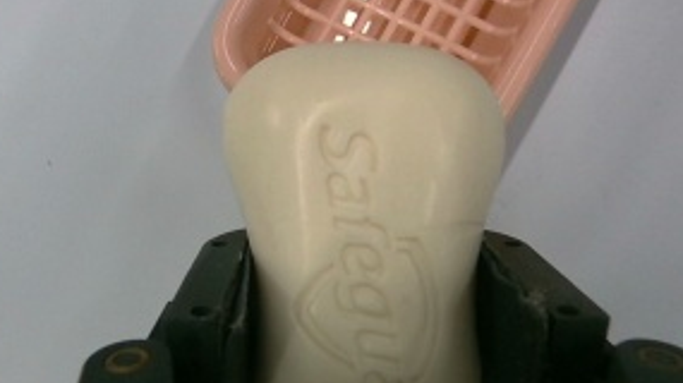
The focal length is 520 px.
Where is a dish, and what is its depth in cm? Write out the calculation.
Location: (387, 1)
Endpoints: (214, 34), (578, 34)
Apparent span = 578 - 214 = 364 px
Real span ≈ 11.6 cm
Distance = focal length · real span / apparent span = 520 · 11.6 / 364 = 16.6 cm
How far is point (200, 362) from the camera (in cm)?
7.1
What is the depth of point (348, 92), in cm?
8.1
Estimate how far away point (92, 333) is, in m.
0.179
